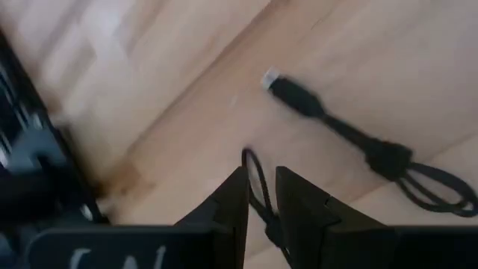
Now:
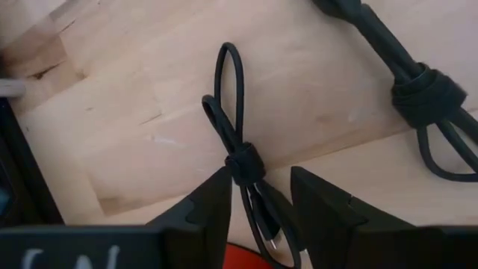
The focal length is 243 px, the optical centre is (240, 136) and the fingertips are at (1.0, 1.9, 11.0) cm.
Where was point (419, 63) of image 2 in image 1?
[372, 139]
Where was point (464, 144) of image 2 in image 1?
[420, 185]
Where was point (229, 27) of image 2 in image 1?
[244, 134]
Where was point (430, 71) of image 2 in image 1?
[382, 143]
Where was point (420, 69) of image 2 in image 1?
[373, 142]
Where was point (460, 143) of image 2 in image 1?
[418, 185]
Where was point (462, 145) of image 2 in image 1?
[419, 186]
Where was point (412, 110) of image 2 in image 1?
[381, 168]
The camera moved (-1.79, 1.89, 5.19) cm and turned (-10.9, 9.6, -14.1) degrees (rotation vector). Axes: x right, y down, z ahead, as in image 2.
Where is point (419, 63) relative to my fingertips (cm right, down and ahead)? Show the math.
Same point in image 1: (372, 139)
Lens distortion: small
With the camera's turn undone = (372, 139) rotated by (10.9, -9.6, 14.1) degrees = (325, 120)
Parallax in x = 325 − 419 = -94 px
Pixels from centre = 325 − 240 = 85 px
Depth = (focal length × move right − pixels from centre × move ahead) / parallax = (243 × (-1.79) − 85 × 5.19) / (-94) = (-434.97 − 441.15) / (-94) = -876.12 / (-94) = 9.3 cm
Right of the camera = (x − centre x) × depth / focal length = (419 − 240) × 9.3 / 243 = 6.9 cm
Down from the camera = (y − centre y) × depth / focal length = (63 − 136) × 9.3 / 243 = -2.8 cm
Offset = (right, down, depth) − fingertips = (6.9, -2.8, 9.3) − (1.0, 1.9, 11.0) = (5.9, -4.7, -1.7) cm
Would the fingertips close on that exact spot? no
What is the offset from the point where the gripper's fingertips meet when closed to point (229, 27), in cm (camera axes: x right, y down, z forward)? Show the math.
Same point in image 1: (244, 134)
Lens distortion: small
With the camera's turn undone = (244, 134) rotated by (10.9, -9.6, 14.1) degrees = (209, 83)
Parallax in y = 83 − 27 = 56 px
Pixels from centre = 83 − 136 = -53 px
Depth = (focal length × move down − pixels from centre × move ahead) / parallax = (243 × 1.89 − (-53) × 5.19) / 56 = (459.27 − (-275.07)) / 56 = 734.34 / 56 = 13.1 cm
Right of the camera = (x − centre x) × depth / focal length = (229 − 240) × 13.1 / 243 = -0.6 cm
Down from the camera = (y − centre y) × depth / focal length = (27 − 136) × 13.1 / 243 = -5.9 cm
Offset = (right, down, depth) − fingertips = (-0.6, -5.9, 13.1) − (1.0, 1.9, 11.0) = (-1.6, -7.8, 2.1) cm
Would the fingertips close on that exact spot? no
